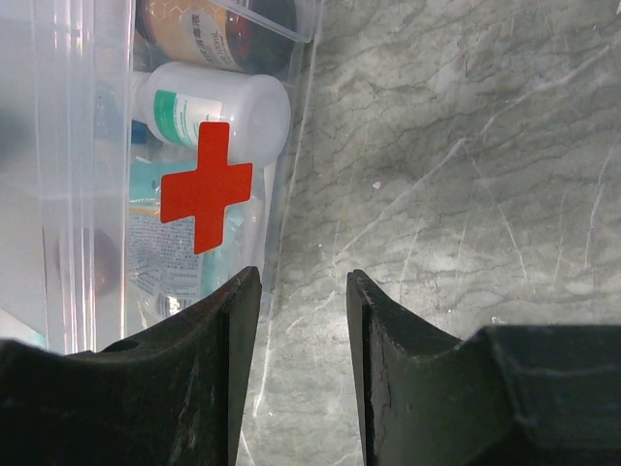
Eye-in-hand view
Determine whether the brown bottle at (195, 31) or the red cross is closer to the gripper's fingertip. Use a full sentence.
Between the brown bottle at (195, 31) and the red cross, the end effector is closest to the red cross.

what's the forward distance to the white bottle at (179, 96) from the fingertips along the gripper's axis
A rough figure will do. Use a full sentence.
The forward offset of the white bottle at (179, 96) from the gripper's fingertips along the gripper's axis is 86 millimeters.

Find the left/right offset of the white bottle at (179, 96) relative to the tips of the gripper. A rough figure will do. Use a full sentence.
Seen from the wrist camera, the white bottle at (179, 96) is offset from the fingertips by 65 millimeters to the left.

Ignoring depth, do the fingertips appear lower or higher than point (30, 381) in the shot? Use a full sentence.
The fingertips are higher in the shot.

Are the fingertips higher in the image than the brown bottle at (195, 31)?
No.

